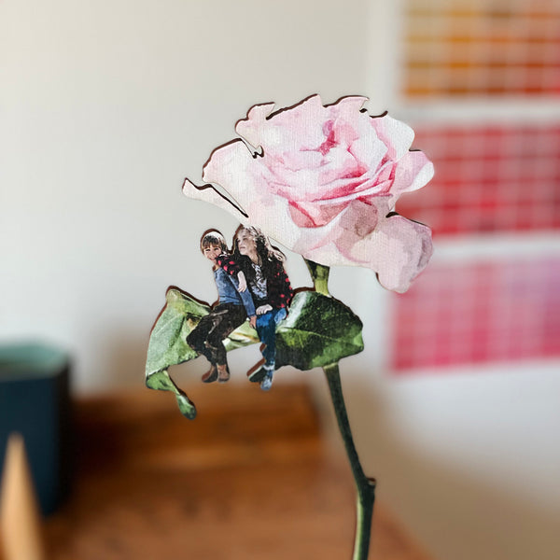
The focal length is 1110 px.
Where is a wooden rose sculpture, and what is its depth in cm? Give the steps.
Position in the image: (317, 222)
Edge pixels: (336, 103), (355, 558)
Size in pixels = √((355 − 336)² + (558 − 103)²) = 455 px
True size ≈ 16.5 cm
Depth = focal length × true size ÷ size in pixels = 1110 × 16.5 ÷ 455 = 40.3 cm
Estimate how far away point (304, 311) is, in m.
0.405
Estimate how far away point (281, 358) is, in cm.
40.5
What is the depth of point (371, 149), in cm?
40.2
